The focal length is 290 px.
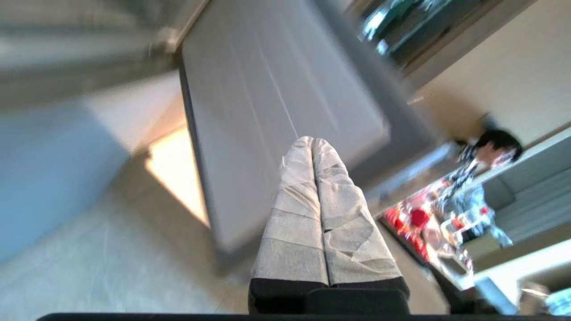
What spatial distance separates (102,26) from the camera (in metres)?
0.619

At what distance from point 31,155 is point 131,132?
1.103 feet

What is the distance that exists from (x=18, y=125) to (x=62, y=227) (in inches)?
22.97

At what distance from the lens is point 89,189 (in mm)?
867

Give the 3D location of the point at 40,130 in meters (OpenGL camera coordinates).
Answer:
(-0.392, 0.049, -0.479)

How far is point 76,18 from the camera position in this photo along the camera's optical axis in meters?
0.548

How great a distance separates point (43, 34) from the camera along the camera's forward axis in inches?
19.75

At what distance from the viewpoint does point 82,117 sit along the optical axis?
56.2 cm

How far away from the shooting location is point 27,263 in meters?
0.803

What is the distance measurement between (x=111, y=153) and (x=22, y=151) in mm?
345

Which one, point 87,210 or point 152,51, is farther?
point 87,210

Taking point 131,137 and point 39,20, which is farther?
point 131,137

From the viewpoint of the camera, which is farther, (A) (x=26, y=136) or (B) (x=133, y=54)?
(B) (x=133, y=54)

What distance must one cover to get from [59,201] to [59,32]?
0.418m

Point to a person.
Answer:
[495,150]

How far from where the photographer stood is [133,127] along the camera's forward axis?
2.684ft

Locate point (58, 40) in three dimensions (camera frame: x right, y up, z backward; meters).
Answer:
(-0.396, 0.213, -0.523)

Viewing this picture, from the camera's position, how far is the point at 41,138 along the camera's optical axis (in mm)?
496
